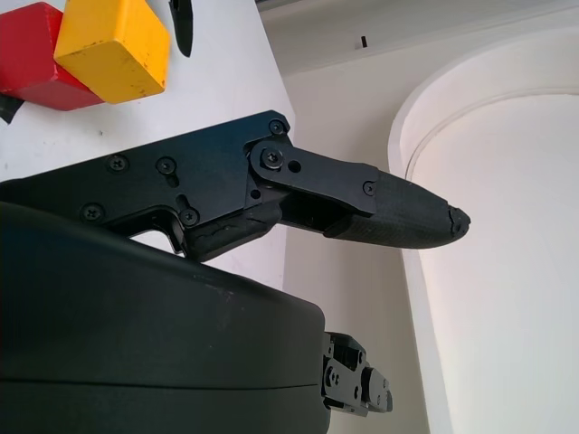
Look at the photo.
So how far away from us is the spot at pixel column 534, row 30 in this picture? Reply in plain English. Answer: The distance between the lens and the spot at pixel column 534, row 30 is 127.6 cm.
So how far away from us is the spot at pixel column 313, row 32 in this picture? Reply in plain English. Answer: The distance between the lens and the spot at pixel column 313, row 32 is 173.3 cm.
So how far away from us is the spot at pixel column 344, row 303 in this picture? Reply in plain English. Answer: The distance between the lens and the spot at pixel column 344, row 303 is 96.1 cm.
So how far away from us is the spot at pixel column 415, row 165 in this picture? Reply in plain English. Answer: The distance between the lens and the spot at pixel column 415, row 165 is 114.5 cm.
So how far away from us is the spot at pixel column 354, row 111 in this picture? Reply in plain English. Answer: The distance between the lens and the spot at pixel column 354, row 111 is 130.7 cm.
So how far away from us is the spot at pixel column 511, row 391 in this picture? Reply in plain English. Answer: The distance between the lens and the spot at pixel column 511, row 391 is 73.9 cm.
